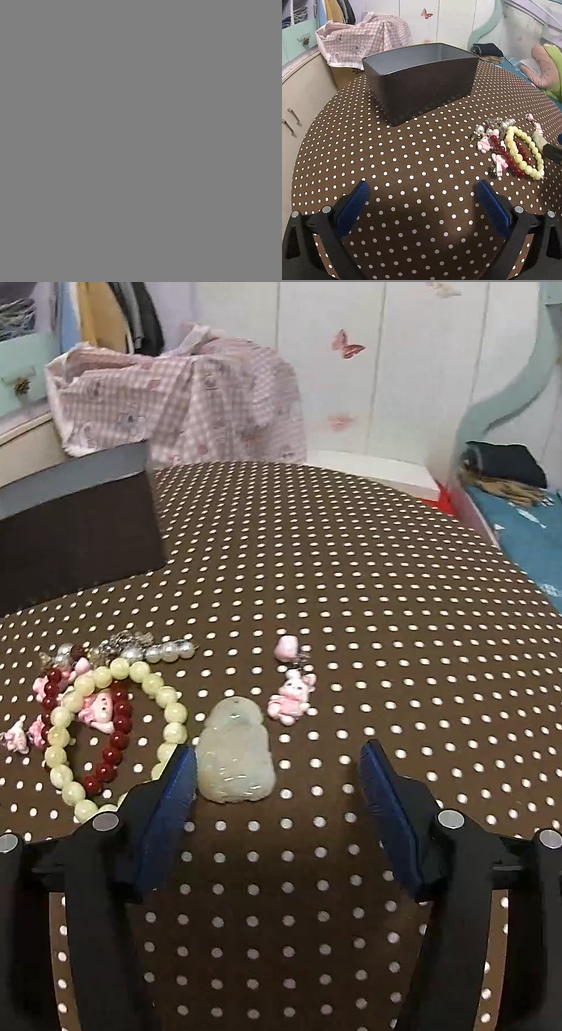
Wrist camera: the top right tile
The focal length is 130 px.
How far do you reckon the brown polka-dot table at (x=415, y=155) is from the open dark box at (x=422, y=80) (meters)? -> about 0.079 m
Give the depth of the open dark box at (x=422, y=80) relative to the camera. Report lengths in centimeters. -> about 13.1 cm
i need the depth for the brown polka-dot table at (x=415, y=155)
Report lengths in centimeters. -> about 13.5 cm
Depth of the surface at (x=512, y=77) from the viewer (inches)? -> about 10.9 in
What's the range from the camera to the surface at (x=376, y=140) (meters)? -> about 0.148 m
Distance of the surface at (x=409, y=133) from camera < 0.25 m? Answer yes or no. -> yes
